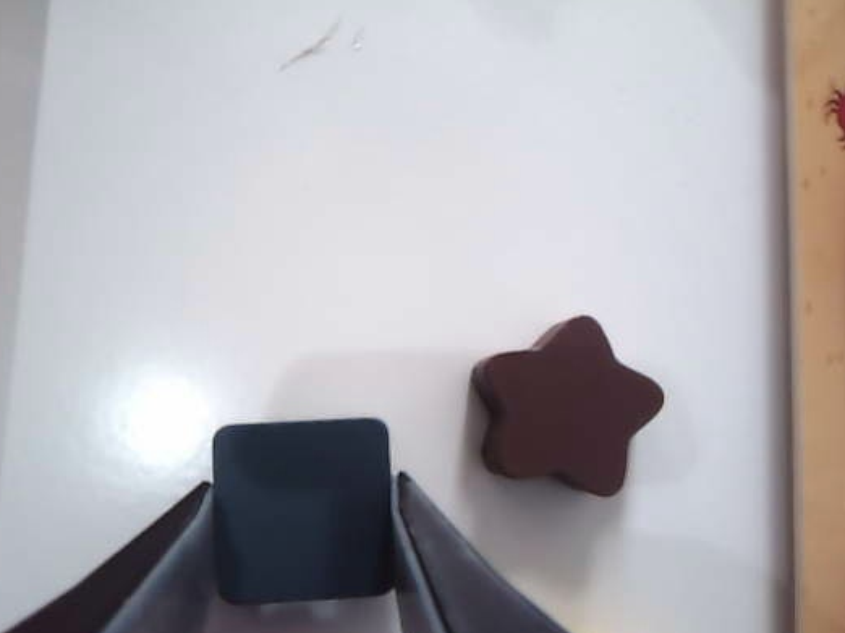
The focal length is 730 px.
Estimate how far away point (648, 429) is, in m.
0.14
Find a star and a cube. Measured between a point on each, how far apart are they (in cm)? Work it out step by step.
Star: pixel (567, 405), depth ≈ 13.4 cm
Cube: pixel (303, 507), depth ≈ 12.8 cm
Difference in the image plane ≈ 5.1 cm
Depth difference = 13.4 - 12.8 = 0.6 cm
Straight-line distance = √(difference in the image plane² + depth difference²) = √(5.1² + 0.6²) = 5.1 cm
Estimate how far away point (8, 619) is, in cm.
14.5
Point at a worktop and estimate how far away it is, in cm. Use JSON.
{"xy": [308, 193], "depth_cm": 14.6}
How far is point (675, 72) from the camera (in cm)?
14.5
